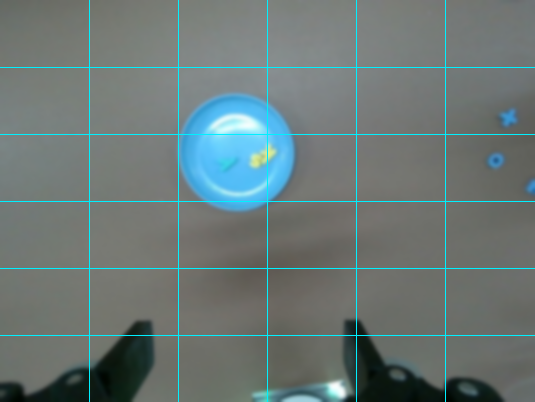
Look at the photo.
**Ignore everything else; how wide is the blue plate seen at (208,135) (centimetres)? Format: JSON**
{"value_cm": 19.8}

